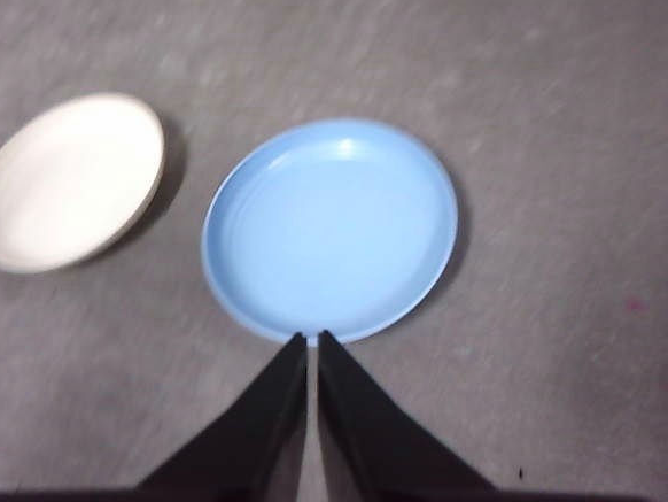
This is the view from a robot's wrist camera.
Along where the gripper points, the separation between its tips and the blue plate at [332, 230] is 28.2cm.
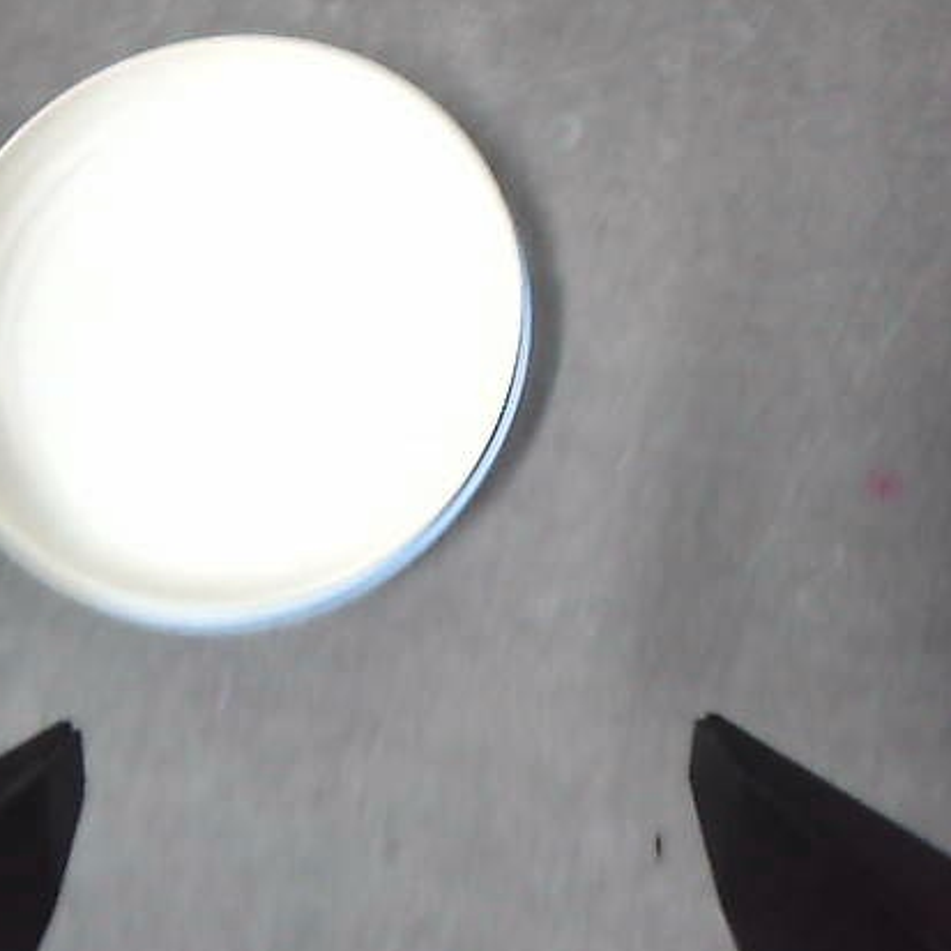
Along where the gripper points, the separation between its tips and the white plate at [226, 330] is 27.2cm.
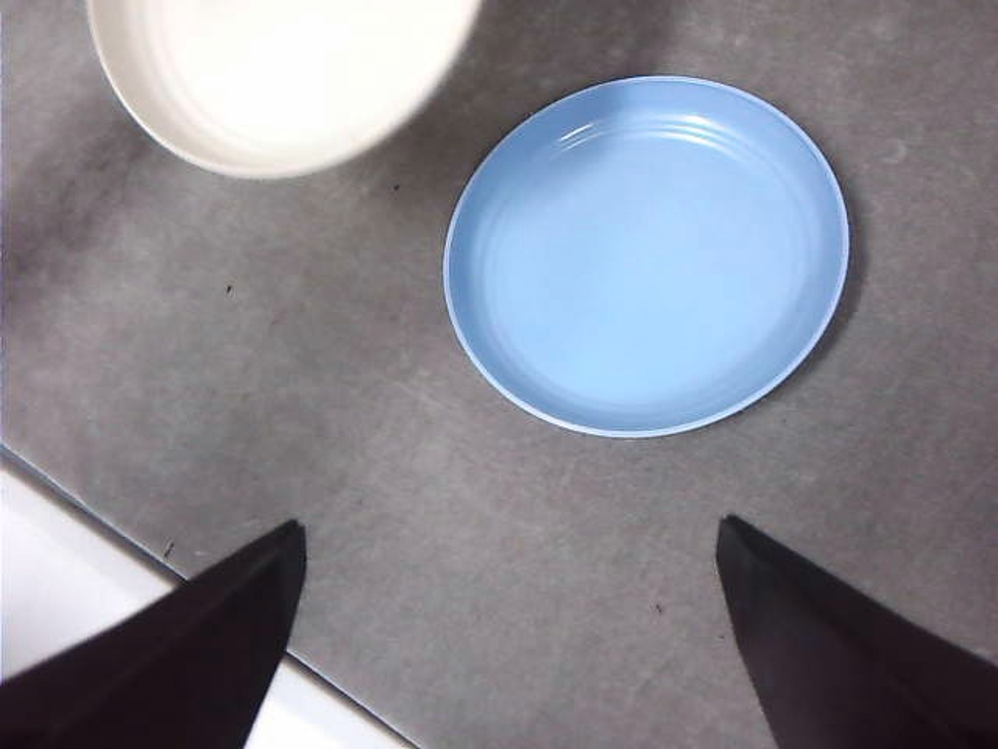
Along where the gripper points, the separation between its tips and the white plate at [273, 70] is 31.3cm.
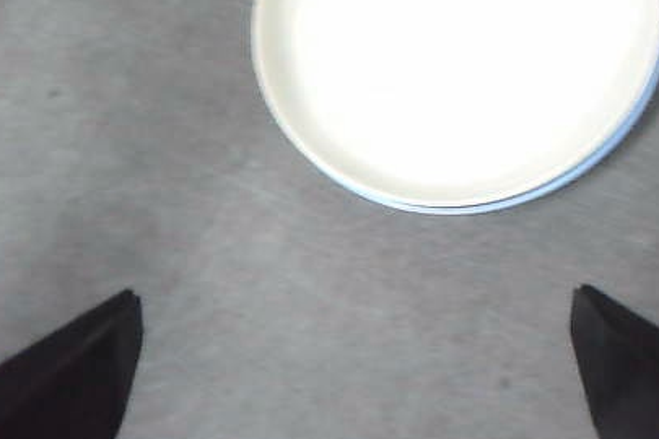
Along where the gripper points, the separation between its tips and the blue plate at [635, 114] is 21.7cm.
